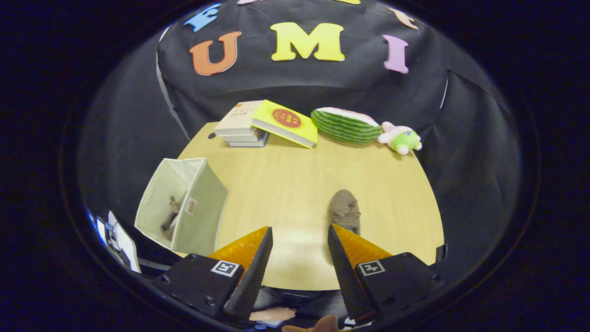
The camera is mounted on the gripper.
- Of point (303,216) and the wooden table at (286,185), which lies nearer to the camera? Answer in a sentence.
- That would be point (303,216).
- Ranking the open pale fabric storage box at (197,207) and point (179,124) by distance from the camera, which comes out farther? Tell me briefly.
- point (179,124)
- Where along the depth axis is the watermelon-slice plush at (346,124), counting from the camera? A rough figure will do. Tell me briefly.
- Somewhere near 53 cm.
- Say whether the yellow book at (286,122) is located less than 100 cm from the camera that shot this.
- yes
